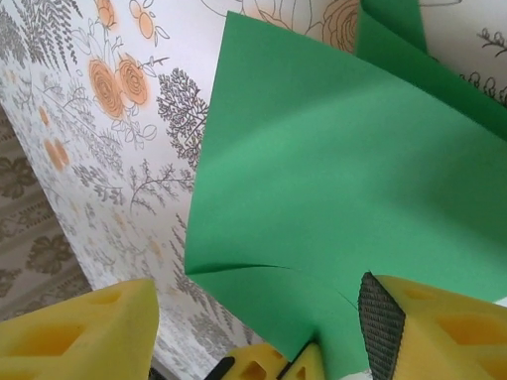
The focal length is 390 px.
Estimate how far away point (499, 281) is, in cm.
10.2
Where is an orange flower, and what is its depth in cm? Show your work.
Position in the image: (105, 86)
Edge pixels: (93, 60), (118, 117)
Size in pixels = √((118 - 93)² + (117 - 60)²) = 62 px
True size ≈ 3.9 cm
Depth = focal length × true size / size in pixels = 390 × 3.9 / 62 = 24.5 cm
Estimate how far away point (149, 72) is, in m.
0.201
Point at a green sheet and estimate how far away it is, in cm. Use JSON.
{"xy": [444, 205], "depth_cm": 10.0}
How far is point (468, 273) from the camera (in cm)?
10.6
